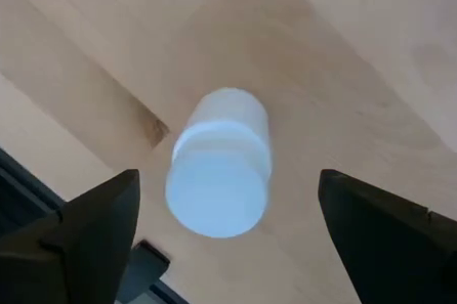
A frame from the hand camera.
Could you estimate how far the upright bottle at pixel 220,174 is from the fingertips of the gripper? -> Around 0.6 cm
